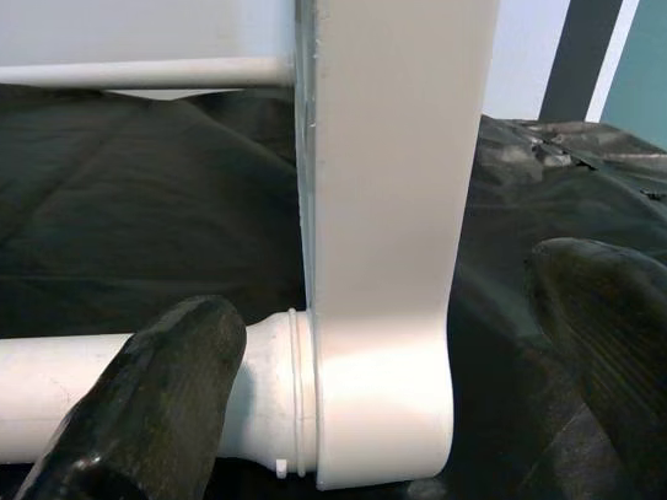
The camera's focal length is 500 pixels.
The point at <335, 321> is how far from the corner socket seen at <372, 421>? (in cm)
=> Roughly 2.7 cm
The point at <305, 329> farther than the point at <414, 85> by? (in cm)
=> Roughly 3.5 cm
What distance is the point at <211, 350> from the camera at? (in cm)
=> Roughly 8.4 cm
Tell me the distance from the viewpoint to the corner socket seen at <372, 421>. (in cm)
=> Roughly 12.7 cm
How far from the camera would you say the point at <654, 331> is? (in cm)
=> Roughly 6.8 cm
